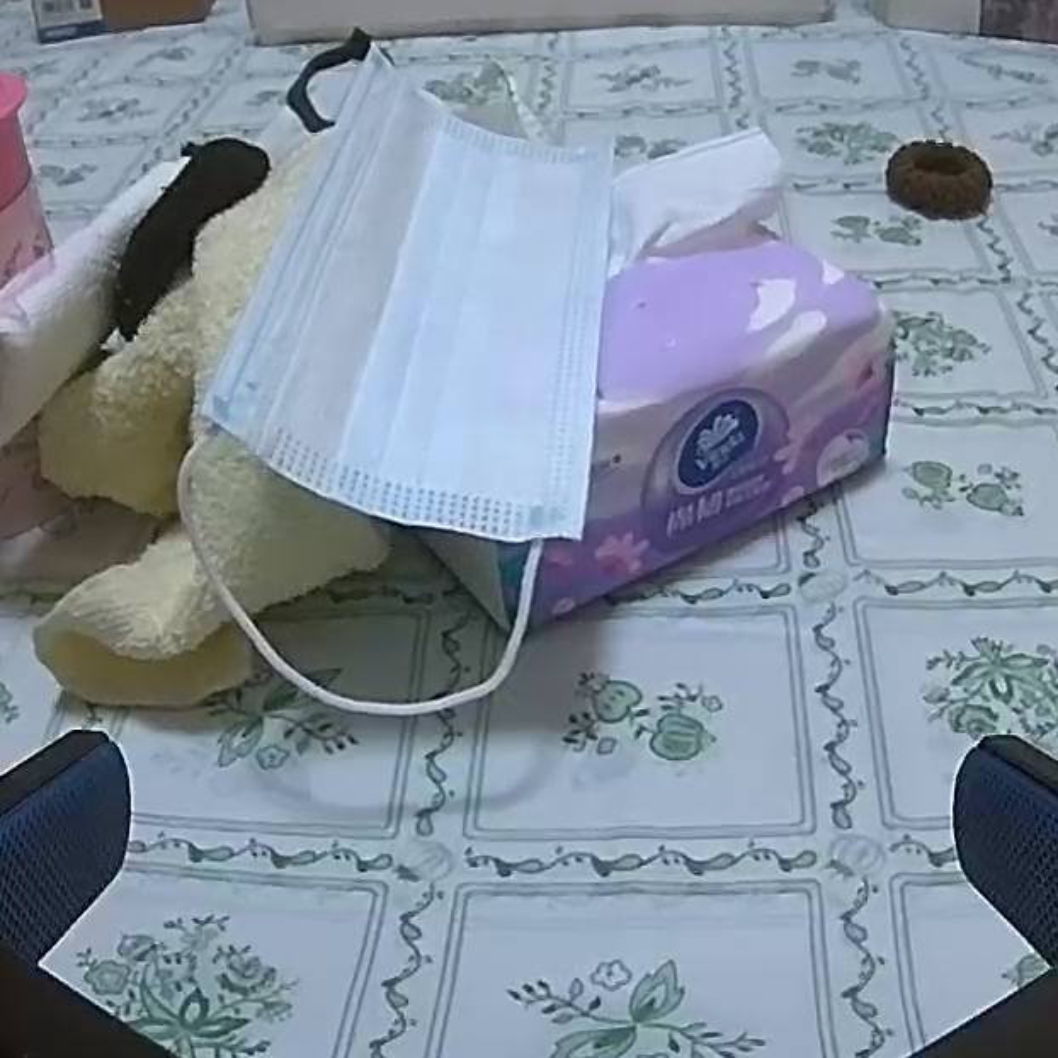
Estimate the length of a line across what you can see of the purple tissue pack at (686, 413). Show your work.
True size: about 8.2 cm
Opposite edges: (617, 270), (742, 529)
Apparent size = sqrt((742 - 617)^2 + (529 - 270)^2) = 288 px
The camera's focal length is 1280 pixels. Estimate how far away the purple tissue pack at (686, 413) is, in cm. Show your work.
Depth = focal length * true size / apparent size = 1280 * 8.2 / 288 = 36.4 cm
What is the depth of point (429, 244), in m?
0.35
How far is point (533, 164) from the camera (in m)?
0.40
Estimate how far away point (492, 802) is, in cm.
30.6
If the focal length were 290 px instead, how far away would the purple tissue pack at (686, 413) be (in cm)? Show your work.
Depth = focal length * true size / apparent size = 290 * 8.2 / 288 = 8.3 cm
